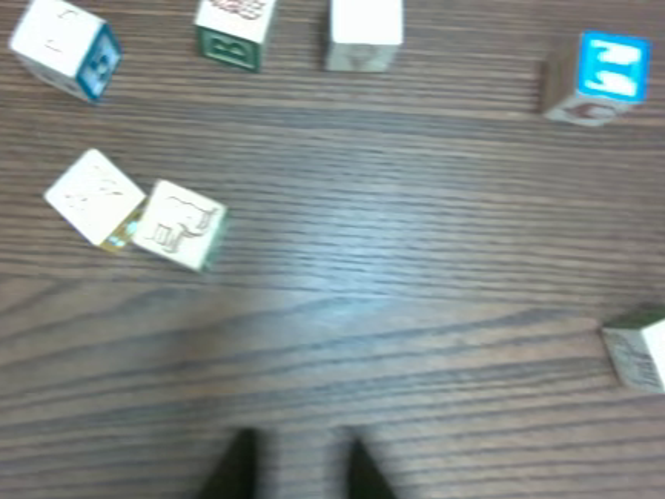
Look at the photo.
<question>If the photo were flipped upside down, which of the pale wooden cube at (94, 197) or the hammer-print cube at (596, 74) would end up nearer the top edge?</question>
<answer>the pale wooden cube</answer>
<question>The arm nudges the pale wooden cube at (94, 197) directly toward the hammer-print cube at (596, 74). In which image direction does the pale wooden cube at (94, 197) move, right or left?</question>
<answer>right</answer>
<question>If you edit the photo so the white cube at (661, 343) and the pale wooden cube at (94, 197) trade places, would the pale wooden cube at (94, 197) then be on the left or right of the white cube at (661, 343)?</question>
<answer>right</answer>
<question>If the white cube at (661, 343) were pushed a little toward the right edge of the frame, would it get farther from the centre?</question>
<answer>yes</answer>
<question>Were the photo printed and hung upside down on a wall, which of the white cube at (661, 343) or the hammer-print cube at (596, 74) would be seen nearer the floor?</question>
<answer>the hammer-print cube</answer>
